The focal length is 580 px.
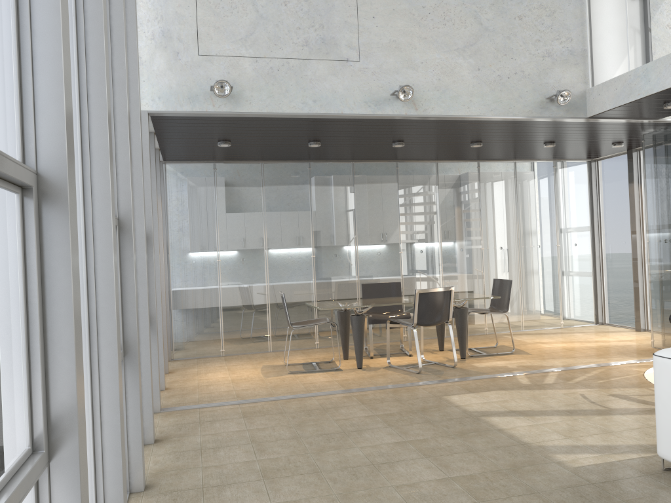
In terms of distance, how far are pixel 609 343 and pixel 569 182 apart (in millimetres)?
2873

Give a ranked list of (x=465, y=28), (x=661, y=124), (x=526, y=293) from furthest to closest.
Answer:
1. (x=526, y=293)
2. (x=661, y=124)
3. (x=465, y=28)

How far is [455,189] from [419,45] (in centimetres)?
342

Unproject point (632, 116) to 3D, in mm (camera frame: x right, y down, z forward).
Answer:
(3220, -1466, 6297)

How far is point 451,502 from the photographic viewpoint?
3084 mm

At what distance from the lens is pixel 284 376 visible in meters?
6.52

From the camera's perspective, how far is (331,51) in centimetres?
561

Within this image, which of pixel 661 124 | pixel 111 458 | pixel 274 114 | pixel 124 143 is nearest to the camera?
pixel 111 458

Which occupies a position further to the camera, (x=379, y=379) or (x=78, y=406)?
(x=379, y=379)

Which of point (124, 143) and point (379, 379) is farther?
point (379, 379)

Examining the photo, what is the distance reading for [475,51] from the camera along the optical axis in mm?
5974

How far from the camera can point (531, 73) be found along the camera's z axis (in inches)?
241

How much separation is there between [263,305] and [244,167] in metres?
1.96

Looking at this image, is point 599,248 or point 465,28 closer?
point 465,28

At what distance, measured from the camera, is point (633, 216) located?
8.62 m

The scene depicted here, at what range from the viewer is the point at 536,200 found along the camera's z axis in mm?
9228

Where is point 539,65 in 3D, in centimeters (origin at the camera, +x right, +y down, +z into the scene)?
(216, -197, 615)

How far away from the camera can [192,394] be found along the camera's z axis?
582cm

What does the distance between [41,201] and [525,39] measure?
18.7ft

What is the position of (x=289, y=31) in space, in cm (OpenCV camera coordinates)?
(-43, -209, 551)

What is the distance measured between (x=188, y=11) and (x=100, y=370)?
12.8ft

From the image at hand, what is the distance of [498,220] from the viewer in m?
9.06

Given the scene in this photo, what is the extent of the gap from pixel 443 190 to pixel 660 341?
140 inches
